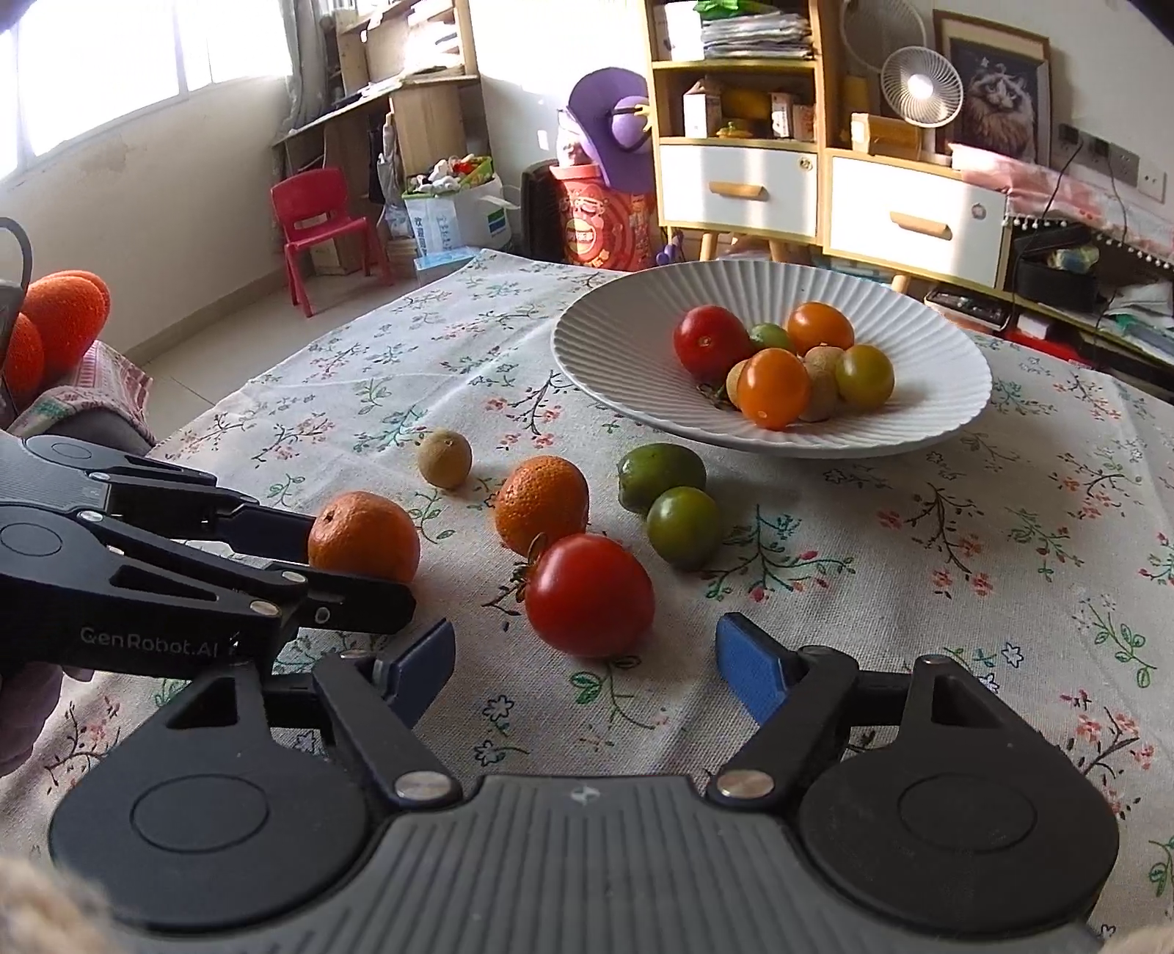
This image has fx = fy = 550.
Which way should the camera pan to push the yellow-orange tomato at (772, 385) further from the centre of the view, right or left? -> left
If the yellow-orange tomato at (772, 385) were slid sideways to the farther side edge of the photo, which edge would it reach, left or right? -> left
